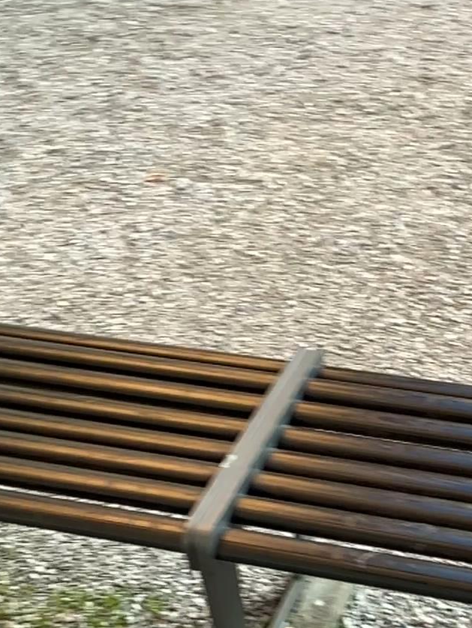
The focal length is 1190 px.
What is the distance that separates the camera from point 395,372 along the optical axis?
290cm

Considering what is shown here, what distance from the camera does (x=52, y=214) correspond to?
3.90 metres

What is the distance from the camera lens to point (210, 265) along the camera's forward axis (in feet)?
11.5

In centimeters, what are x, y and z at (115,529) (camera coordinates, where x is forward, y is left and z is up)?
(169, 17, -31)

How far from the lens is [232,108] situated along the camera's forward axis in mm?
4678

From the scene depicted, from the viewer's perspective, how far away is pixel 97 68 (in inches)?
204

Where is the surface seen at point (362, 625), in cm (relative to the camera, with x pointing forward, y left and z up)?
(212, -23, -57)

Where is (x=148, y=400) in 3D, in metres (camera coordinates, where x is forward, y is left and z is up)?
(1.99, 0.14, -0.14)

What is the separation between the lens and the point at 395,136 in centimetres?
431

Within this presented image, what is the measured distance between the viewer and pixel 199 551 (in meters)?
1.67

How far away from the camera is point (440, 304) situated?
126 inches

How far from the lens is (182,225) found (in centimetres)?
376
